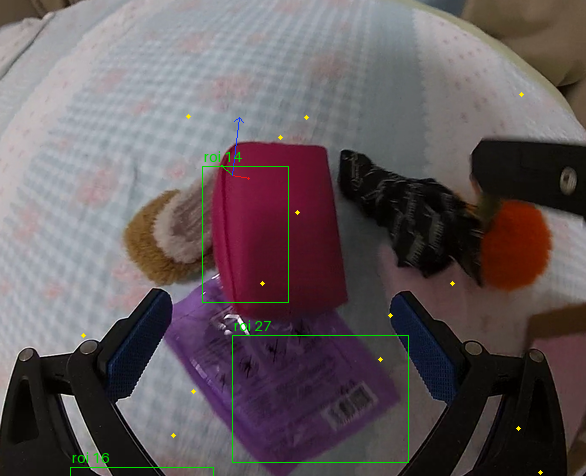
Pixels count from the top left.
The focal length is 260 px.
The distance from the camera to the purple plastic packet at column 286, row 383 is 139 millimeters.
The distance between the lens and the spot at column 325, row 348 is 148 millimeters.
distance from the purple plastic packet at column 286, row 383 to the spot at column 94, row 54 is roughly 491 millimeters
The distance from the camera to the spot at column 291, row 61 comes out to 235 millimeters.
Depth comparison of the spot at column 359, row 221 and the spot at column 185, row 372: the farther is the spot at column 359, row 221.
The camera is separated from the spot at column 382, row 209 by 171 millimeters.
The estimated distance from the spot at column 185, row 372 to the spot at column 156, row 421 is 44 millimeters.
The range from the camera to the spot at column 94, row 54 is 239 millimeters.
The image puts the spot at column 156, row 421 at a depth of 118 millimeters.
